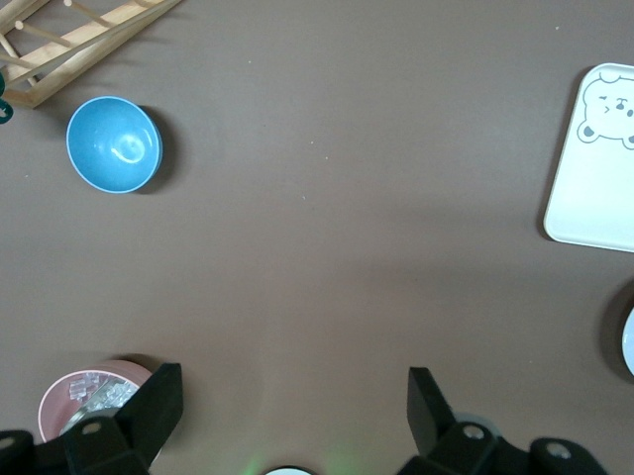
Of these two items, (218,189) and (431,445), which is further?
(218,189)

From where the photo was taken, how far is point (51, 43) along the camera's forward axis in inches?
20.55

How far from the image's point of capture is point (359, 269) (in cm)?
63.1

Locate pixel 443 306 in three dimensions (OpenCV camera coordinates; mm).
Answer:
(206, 108, 641)

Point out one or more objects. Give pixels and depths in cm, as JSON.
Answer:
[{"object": "pink bowl", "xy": [69, 396], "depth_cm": 63.0}]

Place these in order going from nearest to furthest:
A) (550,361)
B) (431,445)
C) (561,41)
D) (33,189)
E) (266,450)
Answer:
(431,445) → (561,41) → (33,189) → (550,361) → (266,450)

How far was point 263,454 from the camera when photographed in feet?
2.307

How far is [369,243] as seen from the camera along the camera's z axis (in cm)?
62.2

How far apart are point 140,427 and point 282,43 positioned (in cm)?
56.8

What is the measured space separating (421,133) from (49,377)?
76.5cm

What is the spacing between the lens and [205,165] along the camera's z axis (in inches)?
23.68

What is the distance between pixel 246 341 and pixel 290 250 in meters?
0.180

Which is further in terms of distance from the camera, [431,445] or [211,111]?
[211,111]

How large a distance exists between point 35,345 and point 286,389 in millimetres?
448

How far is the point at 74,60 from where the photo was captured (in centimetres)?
55.7

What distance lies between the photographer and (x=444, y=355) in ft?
2.159

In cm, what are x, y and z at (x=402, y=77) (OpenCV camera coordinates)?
(12.3, -24.5, 57.0)

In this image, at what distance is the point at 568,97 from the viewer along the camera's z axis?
57.1 cm
